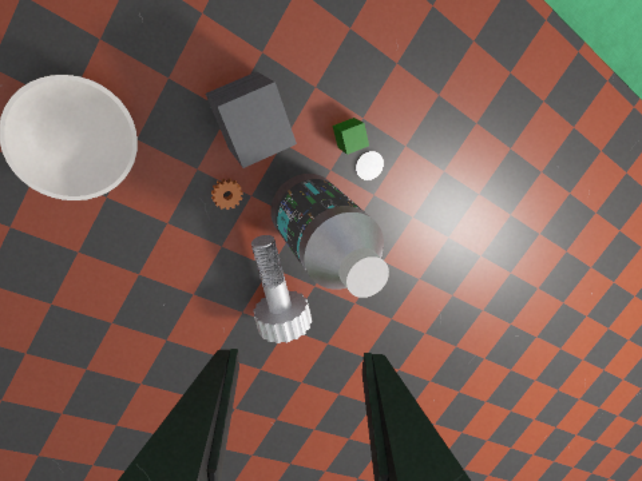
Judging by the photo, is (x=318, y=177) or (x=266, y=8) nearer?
(x=266, y=8)

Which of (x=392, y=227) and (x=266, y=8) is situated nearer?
(x=266, y=8)

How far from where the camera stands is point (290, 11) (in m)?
0.38

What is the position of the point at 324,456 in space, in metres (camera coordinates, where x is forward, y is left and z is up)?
(0.590, -0.003, -0.241)

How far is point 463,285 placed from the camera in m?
0.55

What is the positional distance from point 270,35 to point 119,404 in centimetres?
34.0

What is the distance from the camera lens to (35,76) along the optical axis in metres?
0.34

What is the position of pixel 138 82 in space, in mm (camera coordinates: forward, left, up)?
(361, 127, 110)

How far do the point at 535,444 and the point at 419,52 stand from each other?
560 millimetres

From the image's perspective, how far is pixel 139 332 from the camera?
44.2cm

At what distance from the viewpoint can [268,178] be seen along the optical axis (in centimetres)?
42.6

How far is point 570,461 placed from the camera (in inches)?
30.54

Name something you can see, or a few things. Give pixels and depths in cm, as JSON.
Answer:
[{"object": "cube", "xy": [351, 135], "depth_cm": 41.4}, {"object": "bottle", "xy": [331, 235], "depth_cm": 35.6}, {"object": "block", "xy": [252, 118], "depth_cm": 35.0}, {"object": "gear", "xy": [226, 199], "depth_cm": 41.4}, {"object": "bolt", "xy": [280, 307], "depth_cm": 44.2}, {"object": "bowl", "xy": [67, 138], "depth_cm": 35.5}]

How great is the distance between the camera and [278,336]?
1.445 ft

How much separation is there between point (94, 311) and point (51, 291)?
37 mm

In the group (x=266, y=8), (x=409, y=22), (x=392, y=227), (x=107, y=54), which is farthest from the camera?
(x=392, y=227)

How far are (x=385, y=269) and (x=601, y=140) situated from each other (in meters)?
0.32

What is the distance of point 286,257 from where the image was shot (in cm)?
46.3
